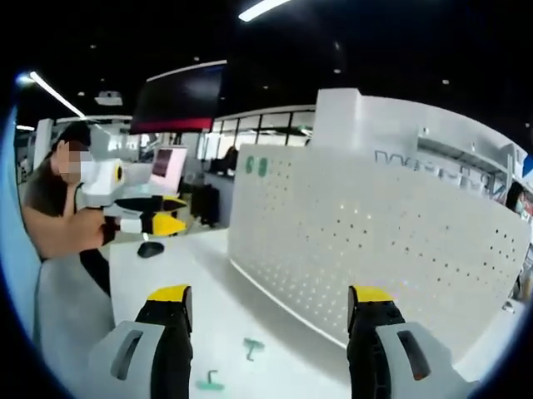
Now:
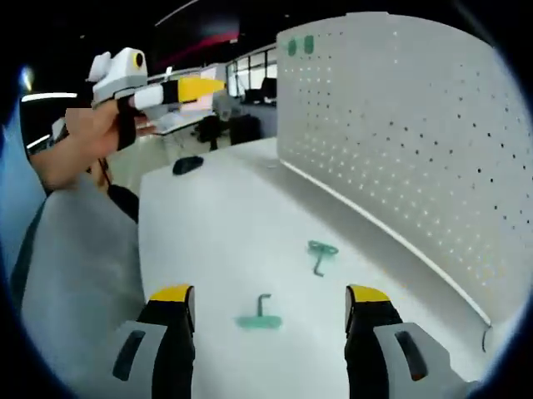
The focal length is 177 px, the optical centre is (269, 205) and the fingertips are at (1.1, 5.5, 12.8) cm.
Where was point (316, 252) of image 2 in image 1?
[249, 344]
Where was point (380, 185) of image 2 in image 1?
[307, 287]
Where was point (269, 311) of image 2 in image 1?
[216, 380]
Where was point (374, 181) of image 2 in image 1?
[302, 284]
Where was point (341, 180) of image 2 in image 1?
[275, 285]
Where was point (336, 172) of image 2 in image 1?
[271, 279]
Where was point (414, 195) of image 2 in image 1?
[334, 296]
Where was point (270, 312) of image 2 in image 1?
[216, 381]
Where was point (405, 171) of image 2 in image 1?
[328, 278]
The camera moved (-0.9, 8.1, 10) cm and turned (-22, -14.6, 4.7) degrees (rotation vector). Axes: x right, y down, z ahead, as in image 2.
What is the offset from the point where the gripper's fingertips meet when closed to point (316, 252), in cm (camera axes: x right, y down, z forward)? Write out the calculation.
Match in image 1: (249, 344)
Lens distortion: too large to triangulate
Depth by eye ≈ 24.1 cm
Right of the camera ≈ 6.8 cm
Down from the camera ≈ 6.6 cm
From the fingertips = (right, down, depth) - fingertips = (6.8, 6.6, 24.1) - (1.1, 5.5, 12.8) = (5.7, 1.1, 11.3) cm
Between the fingers? no
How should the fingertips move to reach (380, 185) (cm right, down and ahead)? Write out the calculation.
Match in image 1: (307, 287)
Lens distortion: too large to triangulate
Depth by eye ≈ 25.3 cm
Right of the camera ≈ 18.5 cm
Down from the camera ≈ -3.4 cm
From the fingertips = (right, down, depth) - fingertips = (18.5, -3.4, 25.3) - (1.1, 5.5, 12.8) = (17.4, -8.9, 12.5) cm
Between the fingers? no
